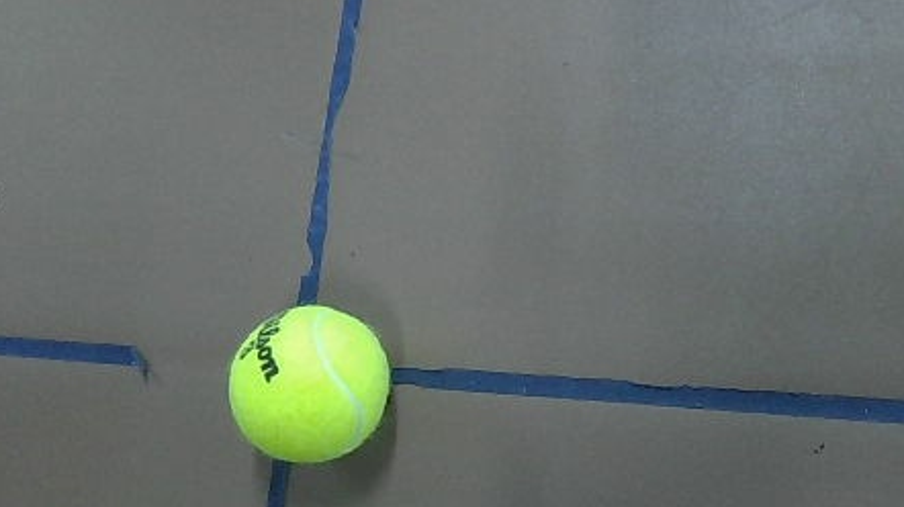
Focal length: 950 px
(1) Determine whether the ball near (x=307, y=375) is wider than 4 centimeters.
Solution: yes
